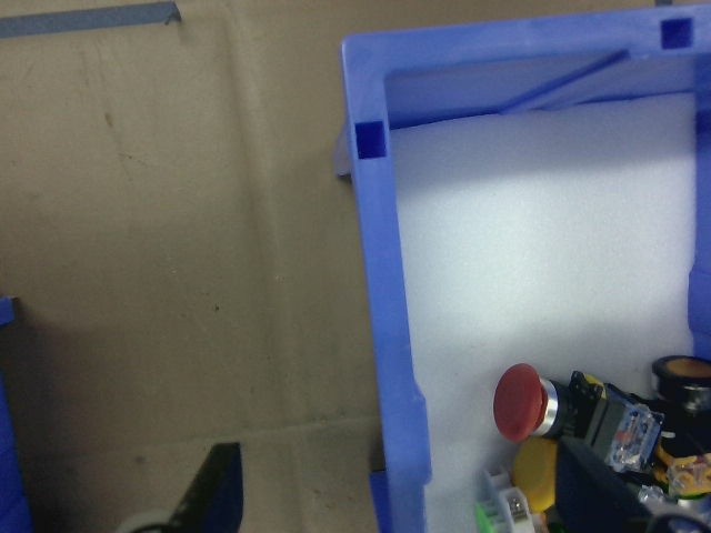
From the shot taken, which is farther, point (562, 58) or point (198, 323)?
point (198, 323)

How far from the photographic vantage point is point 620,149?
265mm

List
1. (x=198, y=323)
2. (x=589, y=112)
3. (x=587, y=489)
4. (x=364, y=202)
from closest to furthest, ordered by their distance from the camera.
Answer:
1. (x=587, y=489)
2. (x=364, y=202)
3. (x=589, y=112)
4. (x=198, y=323)

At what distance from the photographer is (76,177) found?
0.272 meters

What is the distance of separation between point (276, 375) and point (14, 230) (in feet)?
0.526

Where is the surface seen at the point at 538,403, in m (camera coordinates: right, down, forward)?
(0.087, 0.067, 0.251)

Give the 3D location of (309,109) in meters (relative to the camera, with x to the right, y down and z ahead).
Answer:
(-0.027, -0.084, 0.276)

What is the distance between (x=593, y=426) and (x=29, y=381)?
0.986ft

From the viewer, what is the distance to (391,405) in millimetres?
165

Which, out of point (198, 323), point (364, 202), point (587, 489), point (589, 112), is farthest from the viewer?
point (198, 323)

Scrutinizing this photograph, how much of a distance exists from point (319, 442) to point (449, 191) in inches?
6.47

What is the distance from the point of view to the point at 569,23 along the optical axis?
0.478ft

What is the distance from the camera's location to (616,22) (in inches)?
5.81

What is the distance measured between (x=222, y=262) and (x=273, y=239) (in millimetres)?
31

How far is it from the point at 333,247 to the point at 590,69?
158mm

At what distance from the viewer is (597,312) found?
0.277m

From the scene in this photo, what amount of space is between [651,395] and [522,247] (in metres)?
0.112

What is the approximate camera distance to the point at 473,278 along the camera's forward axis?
0.270 m

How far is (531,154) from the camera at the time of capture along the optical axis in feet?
0.860

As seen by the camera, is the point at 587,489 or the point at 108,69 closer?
the point at 587,489

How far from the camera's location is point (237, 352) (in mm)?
292

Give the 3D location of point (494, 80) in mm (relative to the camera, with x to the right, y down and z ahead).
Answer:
(46, -63, 175)
